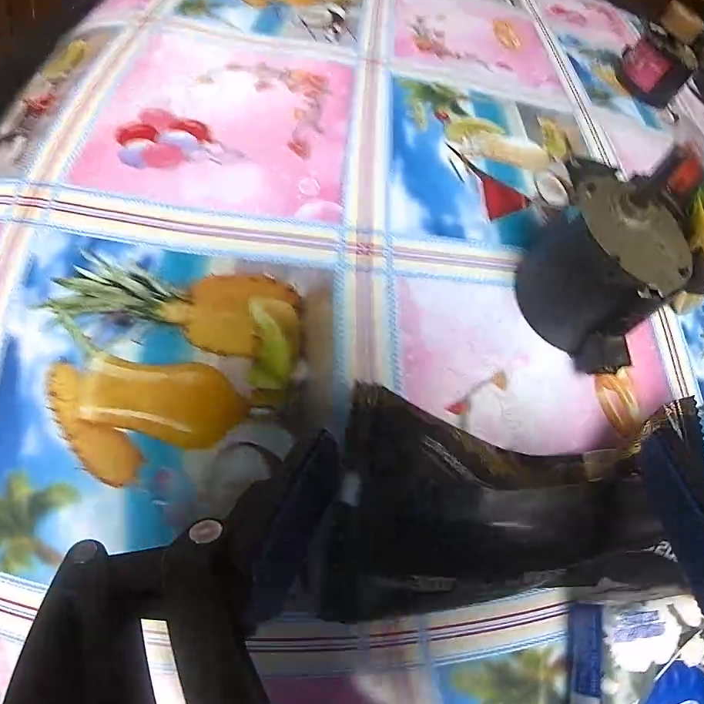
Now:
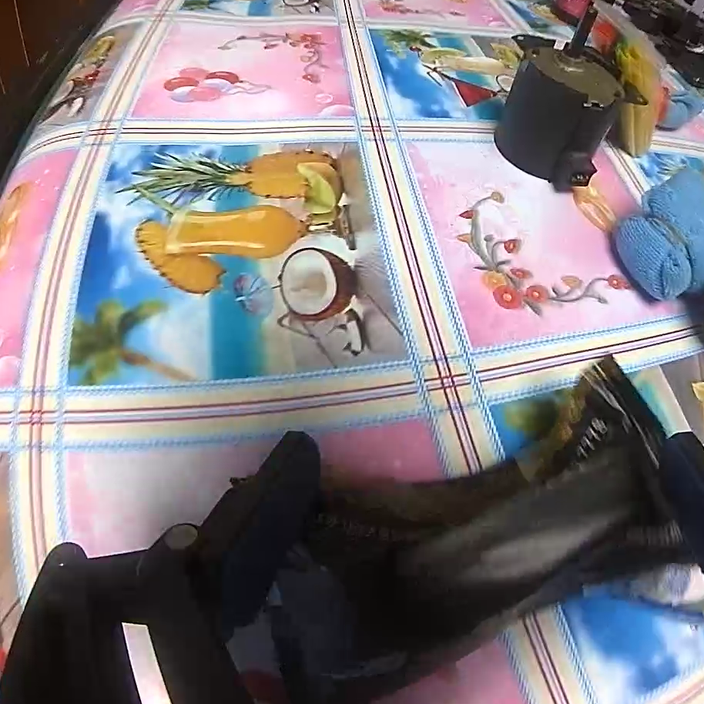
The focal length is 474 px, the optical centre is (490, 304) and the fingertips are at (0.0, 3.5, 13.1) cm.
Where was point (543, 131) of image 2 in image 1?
[577, 302]
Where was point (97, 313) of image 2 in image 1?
[6, 485]
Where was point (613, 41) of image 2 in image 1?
[693, 183]
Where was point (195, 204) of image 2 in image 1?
[117, 346]
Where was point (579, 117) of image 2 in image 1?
[627, 300]
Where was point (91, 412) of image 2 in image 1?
[10, 602]
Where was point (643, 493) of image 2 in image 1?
out of view
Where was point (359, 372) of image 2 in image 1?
[288, 621]
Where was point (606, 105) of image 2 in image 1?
[666, 293]
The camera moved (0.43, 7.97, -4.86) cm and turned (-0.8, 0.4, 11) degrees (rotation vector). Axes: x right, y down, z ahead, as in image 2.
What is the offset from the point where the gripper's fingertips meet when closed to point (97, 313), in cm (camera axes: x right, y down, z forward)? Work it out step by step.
Same point in image 1: (6, 485)
Lens distortion: too large to triangulate
Depth by eye ≈ 12.8 cm
Right of the camera ≈ -14.3 cm
Down from the camera ≈ 0.3 cm
From the fingertips = (right, down, depth) - fingertips = (-14.3, 0.3, 12.8) - (0.0, 3.5, 13.1) = (-14.3, -3.2, -0.3) cm
Between the fingers? no
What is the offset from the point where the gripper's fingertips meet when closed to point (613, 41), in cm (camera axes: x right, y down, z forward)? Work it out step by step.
Same point in image 1: (693, 183)
Lens distortion: too large to triangulate
Depth by eye ≈ 23.0 cm
Right of the camera ≈ 6.9 cm
Down from the camera ≈ -14.8 cm
From the fingertips = (right, down, depth) - fingertips = (6.9, -14.8, 23.0) - (0.0, 3.5, 13.1) = (6.9, -18.3, 9.9) cm
Between the fingers? no
